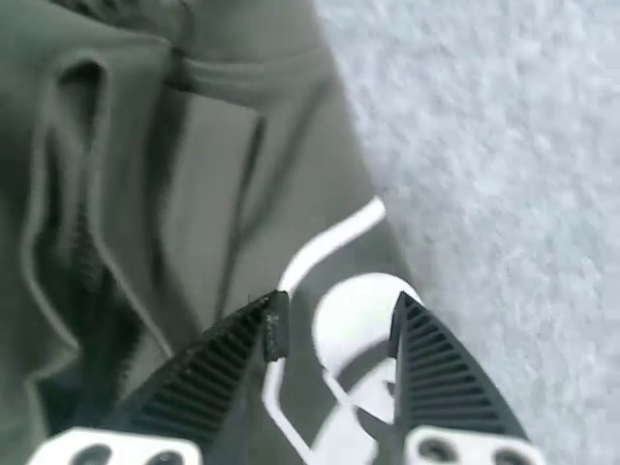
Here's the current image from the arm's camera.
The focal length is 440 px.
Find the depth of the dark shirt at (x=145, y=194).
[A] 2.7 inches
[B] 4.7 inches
[B]
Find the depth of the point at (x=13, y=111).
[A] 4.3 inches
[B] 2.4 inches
[A]
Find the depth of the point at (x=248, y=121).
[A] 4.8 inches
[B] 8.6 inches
[A]
